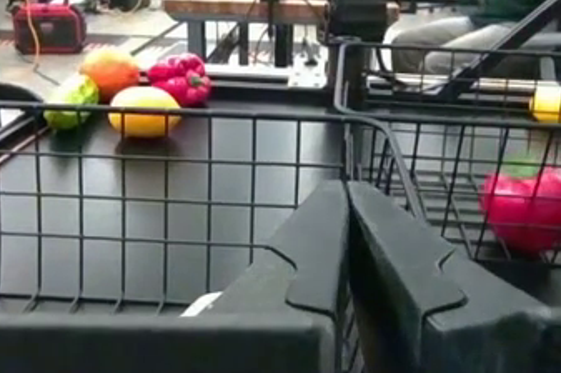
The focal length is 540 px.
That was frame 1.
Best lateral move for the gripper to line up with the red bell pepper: right.
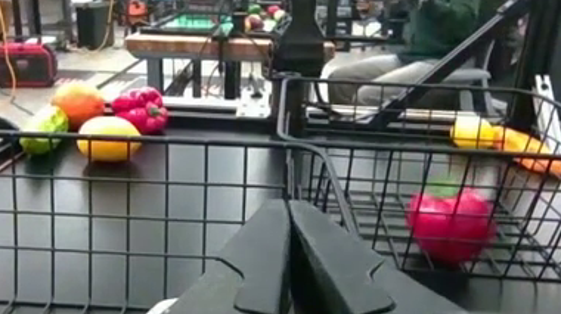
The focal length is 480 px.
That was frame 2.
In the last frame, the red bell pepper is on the right.
